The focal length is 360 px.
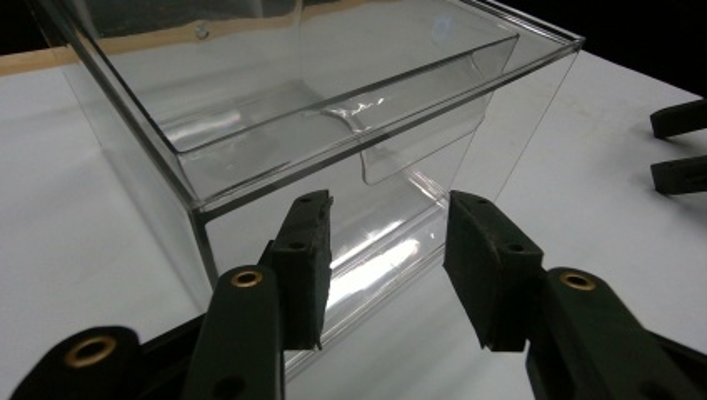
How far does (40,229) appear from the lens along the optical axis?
0.606 feet

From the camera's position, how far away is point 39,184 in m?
0.204

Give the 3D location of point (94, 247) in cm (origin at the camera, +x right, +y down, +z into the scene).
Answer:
(-13.1, 2.4, 18.1)

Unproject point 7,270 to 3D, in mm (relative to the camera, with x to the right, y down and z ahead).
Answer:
(-162, 33, 168)

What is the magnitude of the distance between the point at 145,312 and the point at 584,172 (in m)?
0.294

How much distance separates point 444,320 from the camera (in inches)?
6.86

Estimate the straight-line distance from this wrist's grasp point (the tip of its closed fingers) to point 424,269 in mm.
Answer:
88

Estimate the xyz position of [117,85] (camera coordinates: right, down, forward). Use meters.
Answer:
(-0.049, -0.024, 0.074)

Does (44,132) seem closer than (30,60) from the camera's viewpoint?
Yes

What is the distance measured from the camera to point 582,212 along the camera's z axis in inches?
9.35

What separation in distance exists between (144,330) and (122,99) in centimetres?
12.3

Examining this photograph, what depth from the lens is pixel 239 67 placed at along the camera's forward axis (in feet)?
0.863

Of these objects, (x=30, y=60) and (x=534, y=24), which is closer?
(x=534, y=24)

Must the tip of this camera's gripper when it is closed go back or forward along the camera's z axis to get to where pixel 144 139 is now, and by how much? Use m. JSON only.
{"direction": "back", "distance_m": 0.051}

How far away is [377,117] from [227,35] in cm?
21.1

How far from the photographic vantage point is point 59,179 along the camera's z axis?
20.8cm

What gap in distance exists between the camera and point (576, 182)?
0.259 metres

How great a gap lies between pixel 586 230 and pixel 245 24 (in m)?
0.262

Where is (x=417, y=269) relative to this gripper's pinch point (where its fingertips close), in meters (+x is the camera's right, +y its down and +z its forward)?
(0.024, 0.028, 0.074)

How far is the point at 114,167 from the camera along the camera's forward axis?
219 millimetres

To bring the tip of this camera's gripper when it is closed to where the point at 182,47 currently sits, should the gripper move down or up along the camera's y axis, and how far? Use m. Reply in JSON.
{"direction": "up", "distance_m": 0.106}

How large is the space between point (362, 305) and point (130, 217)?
5.28 inches

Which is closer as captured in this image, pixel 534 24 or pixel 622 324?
pixel 622 324

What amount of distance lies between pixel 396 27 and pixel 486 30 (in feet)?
0.191

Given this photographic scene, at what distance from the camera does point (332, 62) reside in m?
0.259

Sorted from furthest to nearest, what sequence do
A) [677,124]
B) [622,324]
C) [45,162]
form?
[677,124], [45,162], [622,324]

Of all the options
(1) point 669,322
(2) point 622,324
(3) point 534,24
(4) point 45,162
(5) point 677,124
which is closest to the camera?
(2) point 622,324
